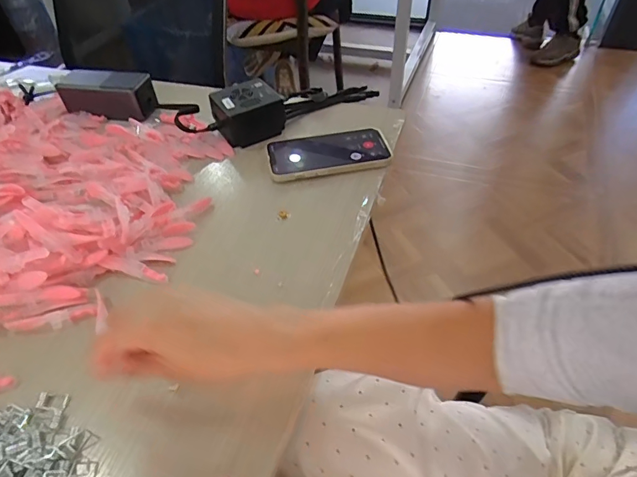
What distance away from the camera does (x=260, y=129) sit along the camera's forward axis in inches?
21.64

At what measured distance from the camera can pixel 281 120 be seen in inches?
22.29

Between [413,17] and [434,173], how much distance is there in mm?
1238

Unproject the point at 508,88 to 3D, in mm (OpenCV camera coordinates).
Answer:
(877, -696, 2090)

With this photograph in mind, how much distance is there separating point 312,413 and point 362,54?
216.5 centimetres

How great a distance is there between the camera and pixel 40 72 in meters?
0.702

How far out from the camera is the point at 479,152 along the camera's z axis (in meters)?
1.778

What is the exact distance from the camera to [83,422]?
32.0 cm

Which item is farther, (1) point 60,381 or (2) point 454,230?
(2) point 454,230

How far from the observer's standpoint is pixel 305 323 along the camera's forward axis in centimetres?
30.1

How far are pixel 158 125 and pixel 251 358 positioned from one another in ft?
1.435

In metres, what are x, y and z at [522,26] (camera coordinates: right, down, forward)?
(1.076, -1.121, 2.396)

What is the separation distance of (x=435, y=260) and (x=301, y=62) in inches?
32.90

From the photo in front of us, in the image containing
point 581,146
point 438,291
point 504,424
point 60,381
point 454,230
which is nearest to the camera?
point 60,381

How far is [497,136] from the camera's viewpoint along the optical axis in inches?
73.22

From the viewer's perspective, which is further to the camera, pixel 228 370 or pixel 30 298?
pixel 30 298

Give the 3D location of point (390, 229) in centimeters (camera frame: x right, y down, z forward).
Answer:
(23.2, -3.0, 143.0)

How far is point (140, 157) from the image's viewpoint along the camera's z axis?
1.760 feet

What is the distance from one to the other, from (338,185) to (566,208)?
1319 mm

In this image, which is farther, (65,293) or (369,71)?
(369,71)

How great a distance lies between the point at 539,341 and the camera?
0.284 meters

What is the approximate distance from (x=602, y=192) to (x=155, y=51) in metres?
1.744

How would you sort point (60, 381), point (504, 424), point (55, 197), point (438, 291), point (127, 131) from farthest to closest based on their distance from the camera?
point (438, 291)
point (127, 131)
point (55, 197)
point (504, 424)
point (60, 381)
